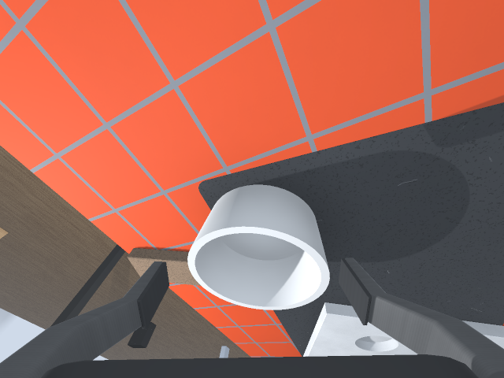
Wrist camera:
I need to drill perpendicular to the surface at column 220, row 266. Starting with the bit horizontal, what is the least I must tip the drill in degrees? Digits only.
4

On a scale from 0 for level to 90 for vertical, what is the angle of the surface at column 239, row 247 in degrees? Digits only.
1

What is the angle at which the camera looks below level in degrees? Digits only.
53

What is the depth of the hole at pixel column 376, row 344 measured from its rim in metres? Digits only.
0.010

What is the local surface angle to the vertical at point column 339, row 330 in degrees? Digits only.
90

